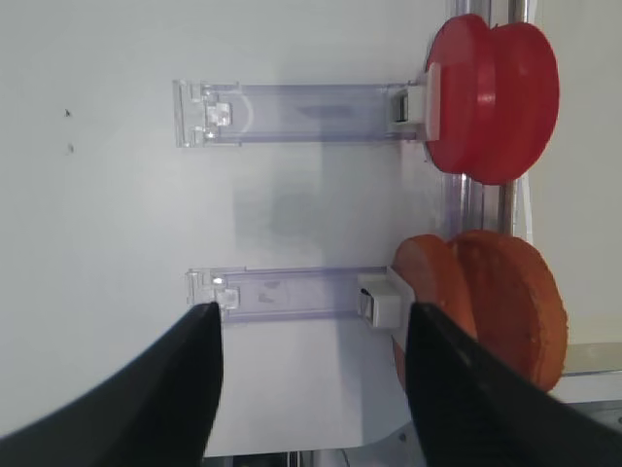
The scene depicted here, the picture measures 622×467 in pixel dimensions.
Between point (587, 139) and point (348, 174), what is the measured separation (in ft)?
0.517

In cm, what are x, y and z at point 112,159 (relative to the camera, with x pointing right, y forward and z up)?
(-11.8, 28.4, 3.1)

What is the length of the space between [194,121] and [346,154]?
3.71 inches

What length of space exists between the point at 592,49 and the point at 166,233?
0.952 feet

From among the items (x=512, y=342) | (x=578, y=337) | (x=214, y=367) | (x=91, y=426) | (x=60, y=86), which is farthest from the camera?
(x=578, y=337)

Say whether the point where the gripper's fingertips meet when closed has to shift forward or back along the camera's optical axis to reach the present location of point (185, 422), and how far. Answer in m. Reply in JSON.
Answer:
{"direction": "back", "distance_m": 0.031}

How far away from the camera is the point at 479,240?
10.08 inches

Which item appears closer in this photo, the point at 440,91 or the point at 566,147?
the point at 440,91

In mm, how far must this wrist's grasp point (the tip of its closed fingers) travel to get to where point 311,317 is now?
193

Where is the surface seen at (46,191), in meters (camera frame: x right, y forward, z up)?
(-0.157, 0.283, 0.012)

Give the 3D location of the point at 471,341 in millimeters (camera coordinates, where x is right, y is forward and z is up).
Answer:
(32, 96, -26)

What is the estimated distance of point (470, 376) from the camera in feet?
0.272

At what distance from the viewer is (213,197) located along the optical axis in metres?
0.293

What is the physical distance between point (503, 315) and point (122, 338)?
0.224 meters

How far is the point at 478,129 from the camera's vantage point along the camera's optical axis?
0.737 feet

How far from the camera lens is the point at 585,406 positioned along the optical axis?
1.148 feet

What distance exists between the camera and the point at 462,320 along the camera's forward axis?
8.55 inches

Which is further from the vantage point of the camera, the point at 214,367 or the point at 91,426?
the point at 214,367

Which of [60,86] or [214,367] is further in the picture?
[60,86]

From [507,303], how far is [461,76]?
0.373 ft

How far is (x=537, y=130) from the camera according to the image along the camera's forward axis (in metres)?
0.227

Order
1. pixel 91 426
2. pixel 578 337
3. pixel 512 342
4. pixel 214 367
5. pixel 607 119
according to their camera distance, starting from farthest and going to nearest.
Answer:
pixel 578 337
pixel 607 119
pixel 512 342
pixel 214 367
pixel 91 426

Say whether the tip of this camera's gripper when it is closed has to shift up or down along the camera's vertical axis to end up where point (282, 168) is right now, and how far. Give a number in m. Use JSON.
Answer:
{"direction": "up", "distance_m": 0.055}

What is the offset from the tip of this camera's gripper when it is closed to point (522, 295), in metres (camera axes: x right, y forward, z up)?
(0.099, 0.108, -0.012)

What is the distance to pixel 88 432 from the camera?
0.212 feet

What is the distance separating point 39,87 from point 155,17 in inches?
3.05

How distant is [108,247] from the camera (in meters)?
0.291
